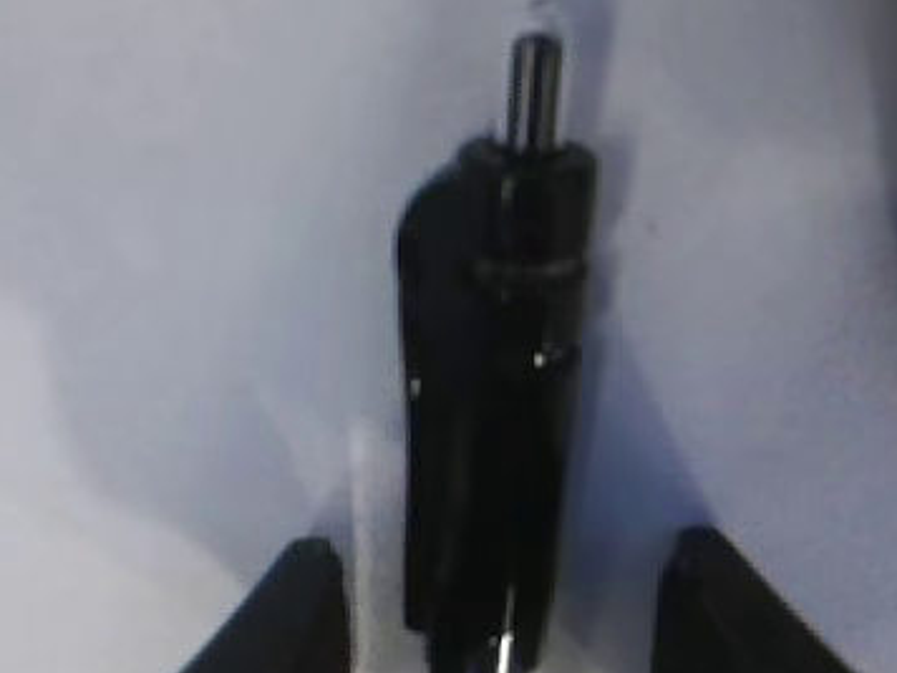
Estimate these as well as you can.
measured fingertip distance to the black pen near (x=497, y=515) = 1.6cm
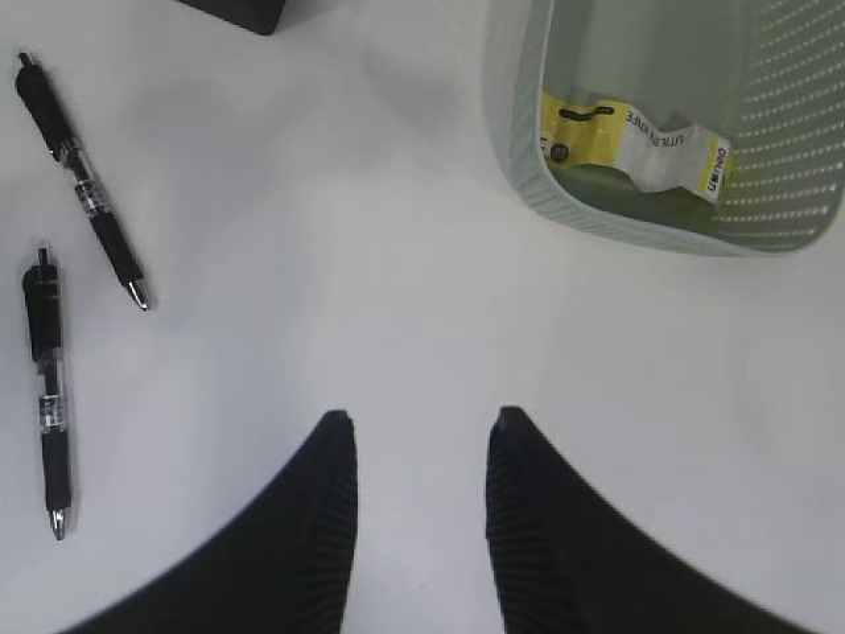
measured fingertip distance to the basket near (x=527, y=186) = 22.9cm
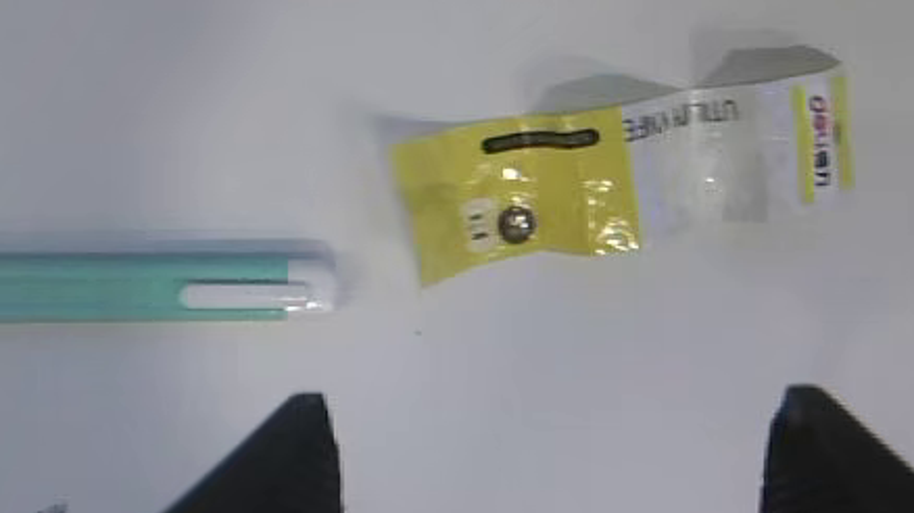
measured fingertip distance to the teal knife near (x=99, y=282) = 16.6cm
